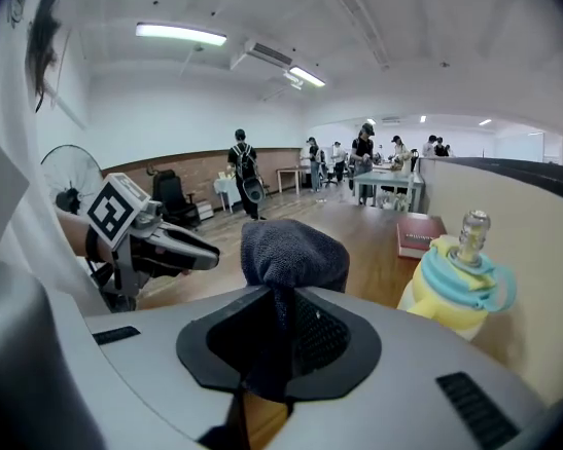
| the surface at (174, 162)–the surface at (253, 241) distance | 3.47 meters |
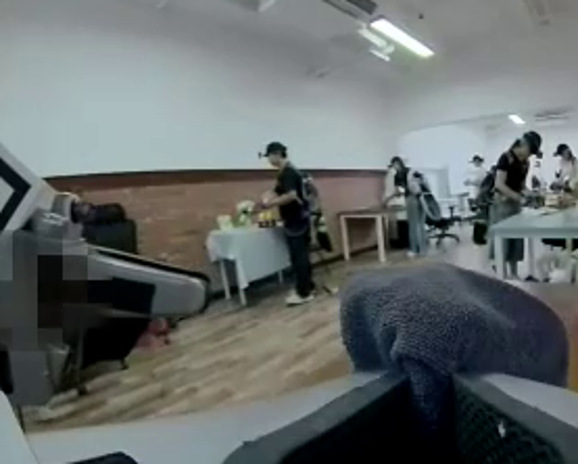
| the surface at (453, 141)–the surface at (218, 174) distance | 3.78 meters |
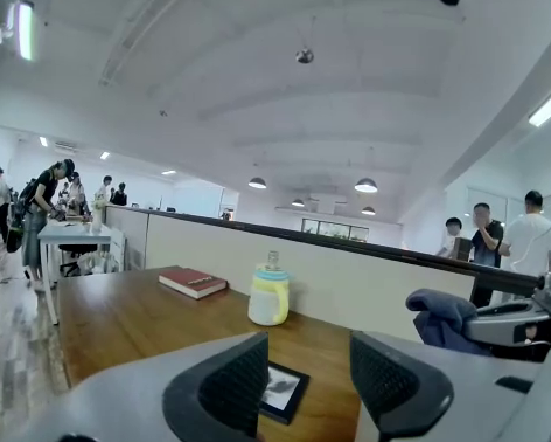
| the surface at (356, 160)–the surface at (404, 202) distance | 1.94 meters |
